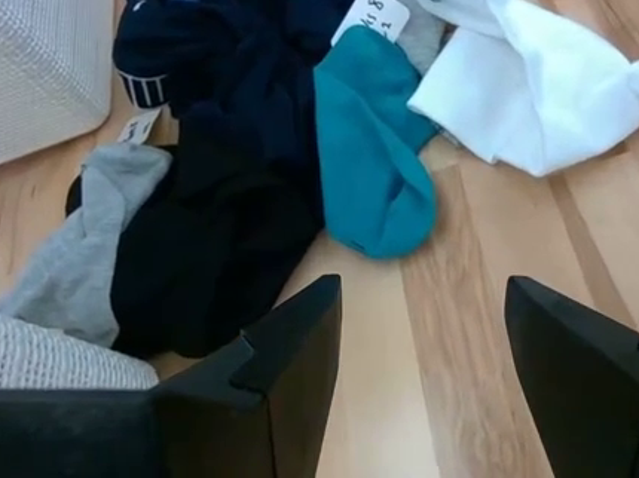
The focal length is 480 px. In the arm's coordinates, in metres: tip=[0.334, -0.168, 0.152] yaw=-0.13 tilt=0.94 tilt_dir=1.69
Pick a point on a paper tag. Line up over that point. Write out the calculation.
Paper tag: pixel (376, 12)
Spot straight below the gripper: (504, 403)
Error right in the picture ≈ -0.044 m
Error up in the picture ≈ 0.232 m
Picture right, in the arm's axes = (cos(yaw), sin(yaw)) = (cos(-0.13), sin(-0.13)) = (0.992, -0.130)
Picture up, in the arm's axes = (-sin(yaw), cos(yaw)) = (0.130, 0.992)
Move = error right × picture right + error up × picture up = -0.044 × (0.992, -0.130) + 0.232 × (0.130, 0.992) = (-0.013, 0.236) m
Target = tip + move = (0.334, -0.168) + (-0.013, 0.236) = (0.321, 0.068) m
Distance to move = √((-0.013)² + 0.236²) = 0.236 m
Lined up before moving (within 0.02 m)? 0.236 ≥ 0.02, so no
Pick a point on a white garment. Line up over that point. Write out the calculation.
White garment: pixel (535, 92)
Spot straight below the gripper: (504, 403)
Error right in the picture ≈ 0.039 m
Error up in the picture ≈ 0.133 m
Picture right, in the arm's axes = (cos(yaw), sin(yaw)) = (cos(-0.13), sin(-0.13)) = (0.992, -0.130)
Picture up, in the arm's axes = (-sin(yaw), cos(yaw)) = (0.130, 0.992)
Move = error right × picture right + error up × picture up = 0.039 × (0.992, -0.130) + 0.133 × (0.130, 0.992) = (0.056, 0.127) m
Target = tip + move = (0.334, -0.168) + (0.056, 0.127) = (0.390, -0.041) m
Distance to move = √(0.056² + 0.127²) = 0.139 m
Lined up before moving (within 0.02 m)? 0.139 ≥ 0.02, so no
